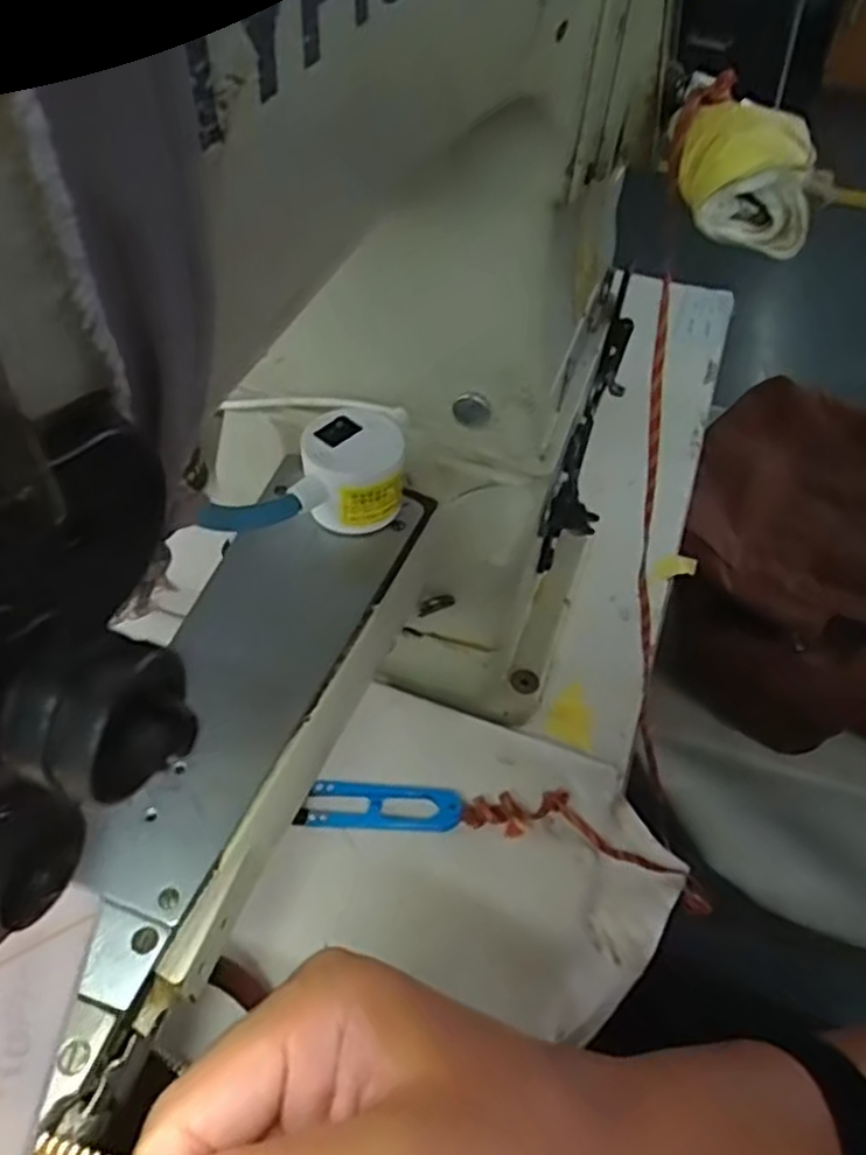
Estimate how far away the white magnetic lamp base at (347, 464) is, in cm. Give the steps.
Endpoints: (351, 407), (351, 536)
Physical size ≈ 4.7 cm
Size in the image = 536 - 407 = 129 px
Focal length ≈ 800 px
Depth = focal length * physical size / size in the image = 800 * 4.7 / 129 = 29.1 cm
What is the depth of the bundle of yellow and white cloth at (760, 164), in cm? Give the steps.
Endpoints: (673, 115), (828, 200)
Physical size ≈ 5.2 cm
Size in the image = sqrt((828 - 673)^2 + (200 - 115)^2) = 177 px
Depth = focal length * physical size / size in the image = 800 * 5.2 / 177 = 23.5 cm
